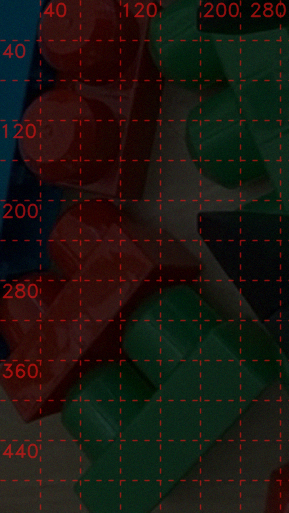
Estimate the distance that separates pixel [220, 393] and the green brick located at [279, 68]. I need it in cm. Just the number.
8.3
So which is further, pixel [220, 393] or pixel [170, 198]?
pixel [170, 198]
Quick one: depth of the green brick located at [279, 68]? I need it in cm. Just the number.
12.9
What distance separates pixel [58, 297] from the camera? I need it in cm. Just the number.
15.7
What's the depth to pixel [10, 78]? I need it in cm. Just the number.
16.2
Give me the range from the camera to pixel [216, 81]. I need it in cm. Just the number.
16.4
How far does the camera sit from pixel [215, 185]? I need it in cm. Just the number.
16.8
